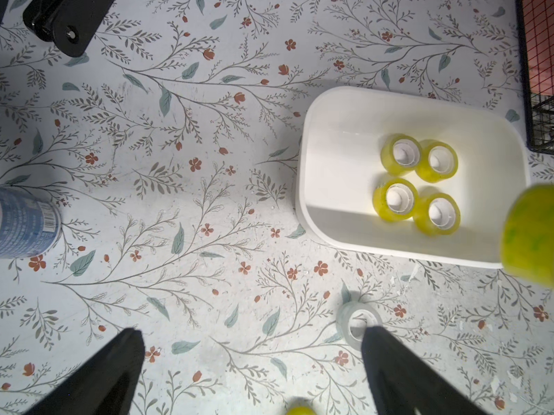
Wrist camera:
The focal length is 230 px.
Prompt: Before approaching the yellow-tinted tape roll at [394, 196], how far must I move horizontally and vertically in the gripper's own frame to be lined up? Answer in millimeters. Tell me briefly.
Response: Go 188 millimeters right and 38 millimeters down.

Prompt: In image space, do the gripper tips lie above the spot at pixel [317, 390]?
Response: Yes.

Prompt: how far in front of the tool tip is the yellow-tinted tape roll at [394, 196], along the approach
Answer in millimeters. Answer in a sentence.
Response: Moving straight along its axis, the tool tip reaches the level of the yellow-tinted tape roll at [394, 196] after 214 millimeters.

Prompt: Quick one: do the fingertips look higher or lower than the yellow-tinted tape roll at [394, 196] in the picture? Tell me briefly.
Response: In the picture, the fingertips appear lower than the yellow-tinted tape roll at [394, 196].

